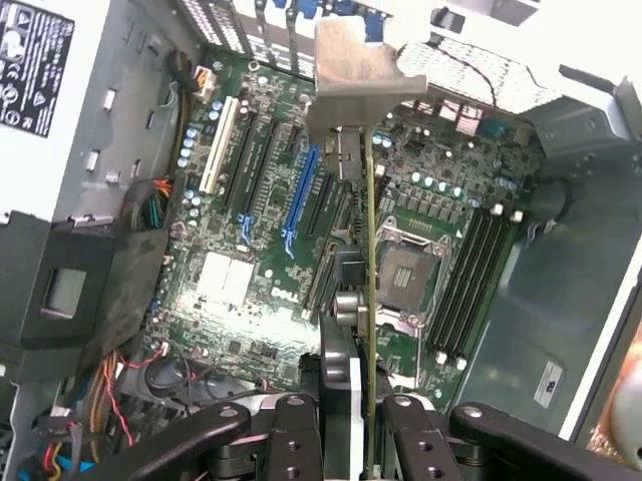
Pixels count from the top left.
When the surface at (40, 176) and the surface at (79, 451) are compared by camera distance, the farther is the surface at (79, 451).
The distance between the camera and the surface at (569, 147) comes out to 0.29 metres.
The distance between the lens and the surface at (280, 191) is 0.36 metres.
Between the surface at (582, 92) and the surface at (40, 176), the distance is 0.31 metres.
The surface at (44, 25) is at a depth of 0.21 metres.
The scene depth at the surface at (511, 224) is 0.37 metres.
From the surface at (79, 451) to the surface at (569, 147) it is 0.41 metres.
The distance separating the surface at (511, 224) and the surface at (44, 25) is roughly 0.37 metres.
